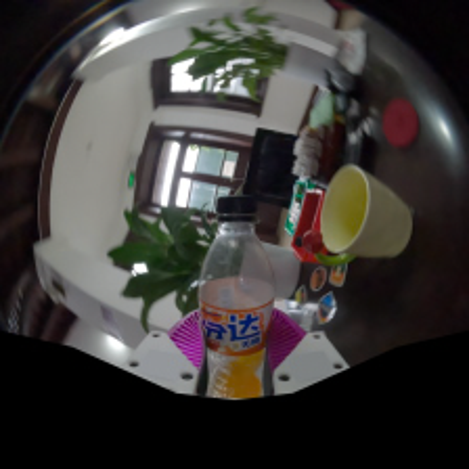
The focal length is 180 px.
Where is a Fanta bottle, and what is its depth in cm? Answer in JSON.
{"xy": [237, 289], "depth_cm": 9.7}
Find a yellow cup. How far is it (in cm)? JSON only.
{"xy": [361, 195], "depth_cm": 17.9}
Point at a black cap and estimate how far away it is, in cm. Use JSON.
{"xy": [231, 208], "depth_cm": 10.5}
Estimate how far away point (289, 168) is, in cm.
85.6
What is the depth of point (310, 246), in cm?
20.6
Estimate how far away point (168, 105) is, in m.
2.851
